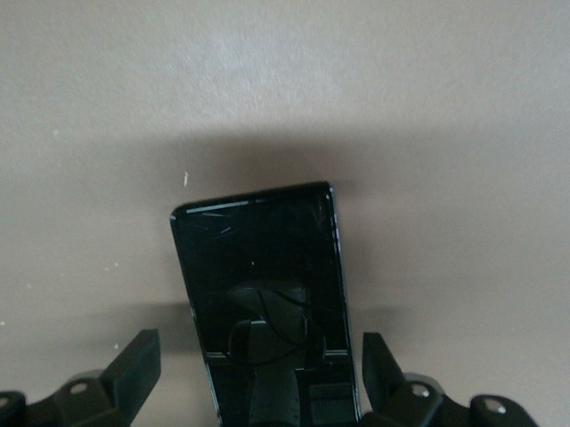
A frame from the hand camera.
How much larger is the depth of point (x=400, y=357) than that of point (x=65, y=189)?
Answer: ~2.5 cm.
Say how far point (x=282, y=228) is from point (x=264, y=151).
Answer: ~3.5 cm.
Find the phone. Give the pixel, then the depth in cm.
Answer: (x=263, y=294), 14.3 cm
